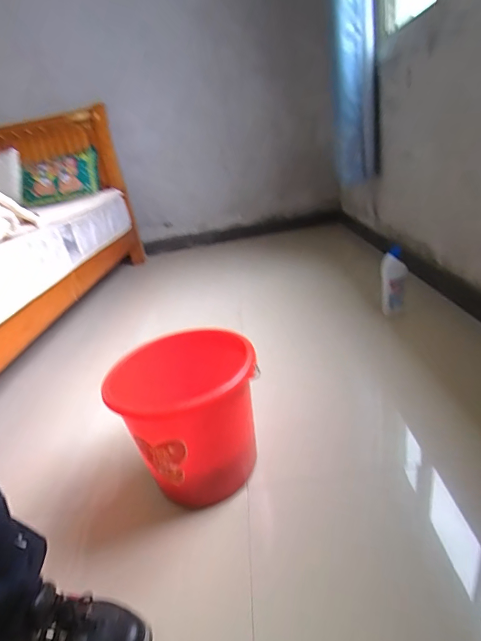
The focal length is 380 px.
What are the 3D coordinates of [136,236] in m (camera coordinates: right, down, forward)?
(-0.703, -0.570, 2.571)

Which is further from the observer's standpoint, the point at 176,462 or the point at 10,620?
the point at 176,462

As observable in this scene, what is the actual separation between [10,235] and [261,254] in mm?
1442

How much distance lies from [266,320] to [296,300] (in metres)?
0.202

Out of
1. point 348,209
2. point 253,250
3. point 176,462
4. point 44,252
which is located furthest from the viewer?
point 253,250

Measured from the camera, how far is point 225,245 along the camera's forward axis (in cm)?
257.0

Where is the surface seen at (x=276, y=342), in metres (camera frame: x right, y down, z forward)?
(0.187, 0.113, 1.972)

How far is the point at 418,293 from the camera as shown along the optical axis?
1534 millimetres

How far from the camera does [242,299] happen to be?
220.7 centimetres

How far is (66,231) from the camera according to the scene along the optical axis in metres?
1.591

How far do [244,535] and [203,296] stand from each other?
5.514ft

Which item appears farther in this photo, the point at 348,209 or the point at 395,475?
the point at 348,209

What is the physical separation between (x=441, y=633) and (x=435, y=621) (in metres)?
0.018

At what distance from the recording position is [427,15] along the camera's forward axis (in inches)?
62.49

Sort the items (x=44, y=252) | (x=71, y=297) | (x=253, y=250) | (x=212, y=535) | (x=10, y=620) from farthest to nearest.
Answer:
(x=253, y=250) → (x=71, y=297) → (x=44, y=252) → (x=212, y=535) → (x=10, y=620)

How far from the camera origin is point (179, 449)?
0.669 meters

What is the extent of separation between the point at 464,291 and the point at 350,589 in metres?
1.011

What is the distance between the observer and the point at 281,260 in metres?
2.264

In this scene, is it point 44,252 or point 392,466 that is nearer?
point 392,466

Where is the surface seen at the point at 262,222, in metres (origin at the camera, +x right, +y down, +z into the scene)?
(0.152, -0.674, 2.598)

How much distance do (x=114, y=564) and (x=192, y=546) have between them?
0.159 metres

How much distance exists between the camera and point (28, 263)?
4.530 ft

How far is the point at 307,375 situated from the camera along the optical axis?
183.4cm
